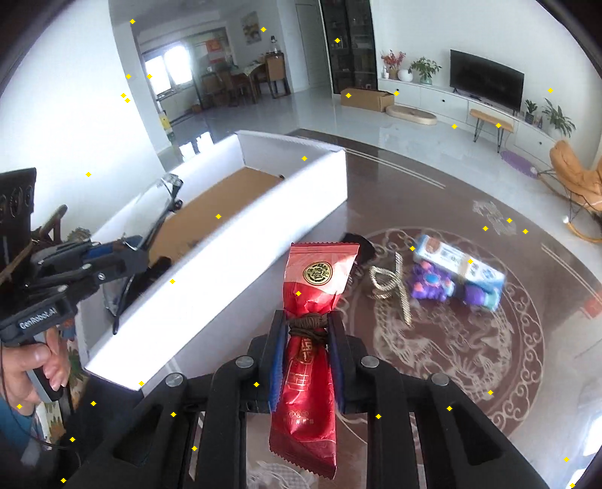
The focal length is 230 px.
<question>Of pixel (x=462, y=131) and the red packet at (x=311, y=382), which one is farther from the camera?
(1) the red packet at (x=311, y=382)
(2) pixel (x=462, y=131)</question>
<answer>(2) pixel (x=462, y=131)</answer>
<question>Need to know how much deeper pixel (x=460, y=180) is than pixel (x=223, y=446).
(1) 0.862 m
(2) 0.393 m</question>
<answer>(2) 0.393 m</answer>
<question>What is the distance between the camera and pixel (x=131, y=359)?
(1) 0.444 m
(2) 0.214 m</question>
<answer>(2) 0.214 m</answer>
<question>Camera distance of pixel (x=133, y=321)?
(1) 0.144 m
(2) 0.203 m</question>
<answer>(2) 0.203 m</answer>
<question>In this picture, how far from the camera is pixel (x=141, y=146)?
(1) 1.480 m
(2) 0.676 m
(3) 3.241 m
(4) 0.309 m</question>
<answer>(1) 1.480 m</answer>
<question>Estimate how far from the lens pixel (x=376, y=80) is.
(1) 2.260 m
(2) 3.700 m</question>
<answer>(1) 2.260 m</answer>
